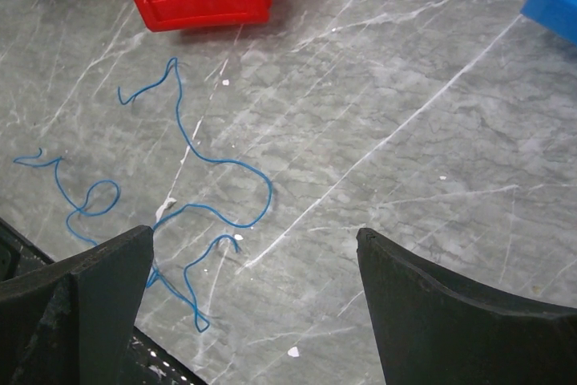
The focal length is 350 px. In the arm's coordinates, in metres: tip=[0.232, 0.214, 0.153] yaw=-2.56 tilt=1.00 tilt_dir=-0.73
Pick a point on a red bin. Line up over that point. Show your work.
Red bin: at (195, 19)
Where the gripper would land: (327, 227)
Offset right in the picture ≈ -0.103 m
Offset up in the picture ≈ 0.180 m
Picture right, in the arm's axes = (cos(yaw), sin(yaw)) = (cos(-2.56), sin(-2.56)) = (-0.836, -0.549)
Picture up, in the arm's axes = (-sin(yaw), cos(yaw)) = (0.549, -0.836)
Move = offset right × picture right + offset up × picture up = -0.103 × (-0.836, -0.549) + 0.180 × (0.549, -0.836) = (0.185, -0.094) m
Goal = tip + move = (0.232, 0.214) + (0.185, -0.094) = (0.417, 0.120) m
Length of the move = √(0.185² + (-0.094)²) = 0.208 m
Lined up before moving (within 0.02 m)? 0.208 ≥ 0.02, so no
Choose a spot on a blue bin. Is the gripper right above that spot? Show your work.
Blue bin: at (570, 16)
Where the gripper would land: (327, 227)
Offset right in the picture ≈ 0.152 m
Offset up in the picture ≈ 0.120 m
Picture right, in the arm's axes = (cos(yaw), sin(yaw)) = (cos(-2.56), sin(-2.56)) = (-0.836, -0.549)
Picture up, in the arm's axes = (-sin(yaw), cos(yaw)) = (0.549, -0.836)
Move = offset right × picture right + offset up × picture up = 0.152 × (-0.836, -0.549) + 0.120 × (0.549, -0.836) = (-0.061, -0.184) m
Goal = tip + move = (0.232, 0.214) + (-0.061, -0.184) = (0.171, 0.030) m
Length of the move = √((-0.061)² + (-0.184)²) = 0.194 m
Lined up (within 0.02 m)? 0.194 ≥ 0.02, so no
